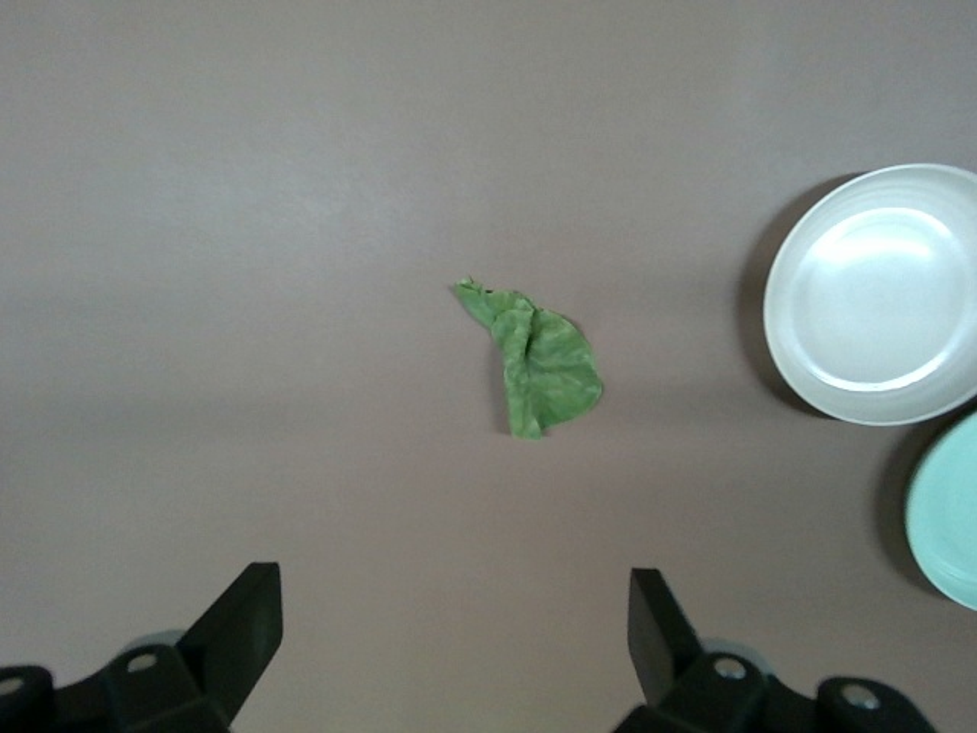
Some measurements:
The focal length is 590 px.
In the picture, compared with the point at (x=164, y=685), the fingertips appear higher.
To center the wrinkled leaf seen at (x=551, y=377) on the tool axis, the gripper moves 0.058 m to the right and 0.030 m up.
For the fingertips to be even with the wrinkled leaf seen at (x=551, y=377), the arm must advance 0.326 m.
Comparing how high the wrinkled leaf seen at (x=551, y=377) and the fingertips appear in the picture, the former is higher.
